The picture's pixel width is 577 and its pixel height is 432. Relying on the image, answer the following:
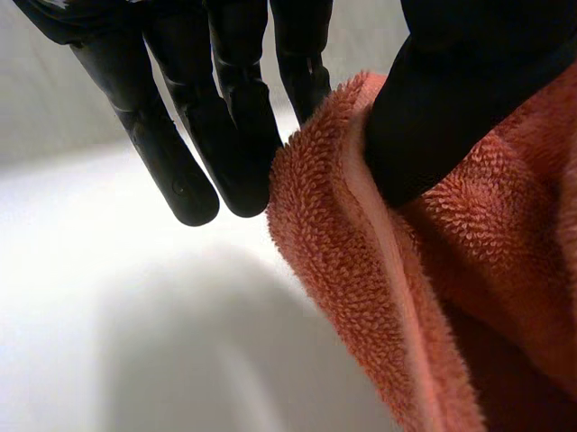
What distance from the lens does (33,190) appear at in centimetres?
44.9

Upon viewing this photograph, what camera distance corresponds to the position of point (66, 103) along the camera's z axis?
21.23 inches

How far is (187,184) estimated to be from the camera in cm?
11.0

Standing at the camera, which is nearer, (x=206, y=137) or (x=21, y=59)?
(x=206, y=137)

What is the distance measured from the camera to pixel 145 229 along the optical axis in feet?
1.038

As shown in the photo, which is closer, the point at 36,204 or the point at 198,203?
the point at 198,203

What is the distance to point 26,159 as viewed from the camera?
538mm

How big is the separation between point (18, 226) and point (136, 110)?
1.065 feet

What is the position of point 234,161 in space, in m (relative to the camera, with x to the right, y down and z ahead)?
(-0.018, -0.019, 0.119)

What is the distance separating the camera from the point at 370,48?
803 mm

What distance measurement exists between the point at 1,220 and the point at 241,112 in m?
0.369

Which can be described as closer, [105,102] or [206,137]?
[206,137]

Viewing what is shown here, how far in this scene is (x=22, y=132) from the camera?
0.524 metres

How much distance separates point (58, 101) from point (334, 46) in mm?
531

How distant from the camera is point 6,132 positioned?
0.515 m

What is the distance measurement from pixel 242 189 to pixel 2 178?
58.6 cm

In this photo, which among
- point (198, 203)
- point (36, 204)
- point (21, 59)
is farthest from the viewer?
point (21, 59)

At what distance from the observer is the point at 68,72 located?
20.77 inches

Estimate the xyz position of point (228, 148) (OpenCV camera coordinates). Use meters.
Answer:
(-0.020, -0.024, 0.119)

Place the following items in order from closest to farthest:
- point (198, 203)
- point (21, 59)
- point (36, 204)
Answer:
point (198, 203) < point (36, 204) < point (21, 59)

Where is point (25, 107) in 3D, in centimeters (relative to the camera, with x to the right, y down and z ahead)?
(-38.8, -16.4, 51.6)

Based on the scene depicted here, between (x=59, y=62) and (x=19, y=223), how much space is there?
11.69 inches

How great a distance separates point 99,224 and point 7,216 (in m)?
0.129
